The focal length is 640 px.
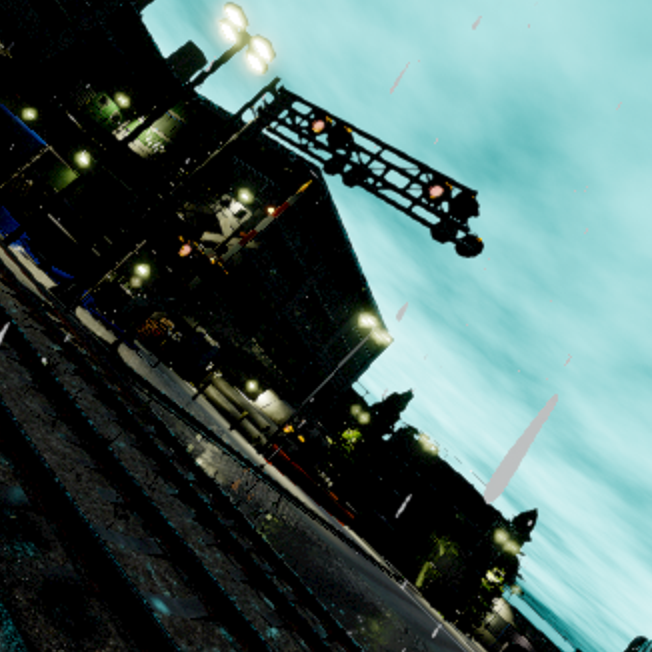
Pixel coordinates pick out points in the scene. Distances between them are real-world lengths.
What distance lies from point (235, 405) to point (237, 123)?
18.6m

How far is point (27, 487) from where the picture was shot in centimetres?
528

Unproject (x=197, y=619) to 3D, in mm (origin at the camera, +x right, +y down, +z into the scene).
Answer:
(-1205, 2735, 6256)

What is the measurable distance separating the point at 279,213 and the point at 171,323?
62.6 feet

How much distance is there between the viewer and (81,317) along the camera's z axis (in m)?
19.1

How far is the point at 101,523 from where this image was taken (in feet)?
20.8

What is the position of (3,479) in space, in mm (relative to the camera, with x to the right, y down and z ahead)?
(-2558, 1193, 5261)

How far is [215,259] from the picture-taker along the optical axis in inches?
726

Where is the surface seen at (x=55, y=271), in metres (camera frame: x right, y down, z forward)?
(-9.05, -1.93, 21.71)

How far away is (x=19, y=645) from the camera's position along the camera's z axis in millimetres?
3827

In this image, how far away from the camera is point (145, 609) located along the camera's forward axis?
4.74m

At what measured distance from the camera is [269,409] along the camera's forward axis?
47.9m

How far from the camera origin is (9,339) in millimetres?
9237

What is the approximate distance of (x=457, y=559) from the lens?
70.0 m
